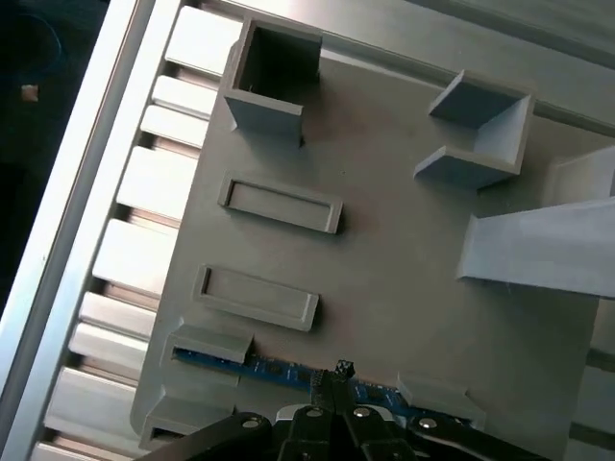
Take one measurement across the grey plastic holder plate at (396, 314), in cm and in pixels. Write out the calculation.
Physical size ≈ 21.7 cm
Opposite edges: (179, 233), (591, 330)
Size in pixels = √((591 − 179)² + (330 − 233)²) = 423 px
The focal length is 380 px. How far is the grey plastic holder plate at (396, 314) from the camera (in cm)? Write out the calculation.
Distance from the camera = focal length × physical size / size in pixels = 380 × 21.7 / 423 = 19.5 cm
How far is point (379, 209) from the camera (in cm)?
19.2
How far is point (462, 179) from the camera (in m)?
0.18
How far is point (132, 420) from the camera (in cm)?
18.8
